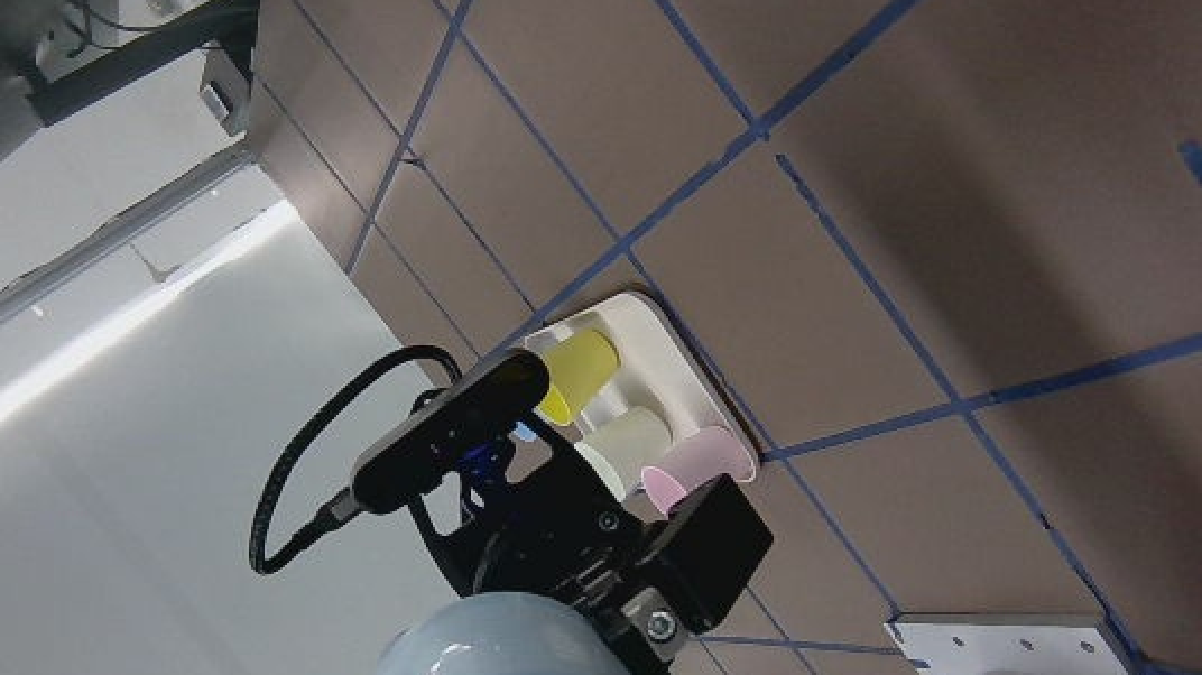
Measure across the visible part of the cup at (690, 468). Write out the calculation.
Real size ≈ 10.3 cm
Edges: (644, 489), (742, 446)
Size in the image = √((742 − 644)² + (489 − 446)²) = 107 px
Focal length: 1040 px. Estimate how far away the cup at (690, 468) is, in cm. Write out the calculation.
Distance from the camera = focal length × real size / size in the image = 1040 × 10.3 / 107 = 100.1 cm
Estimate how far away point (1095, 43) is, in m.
0.500
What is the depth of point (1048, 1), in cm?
50.3
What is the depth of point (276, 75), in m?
1.240
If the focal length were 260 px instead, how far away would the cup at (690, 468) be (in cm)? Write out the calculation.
Distance from the camera = focal length × real size / size in the image = 260 × 10.3 / 107 = 25.0 cm
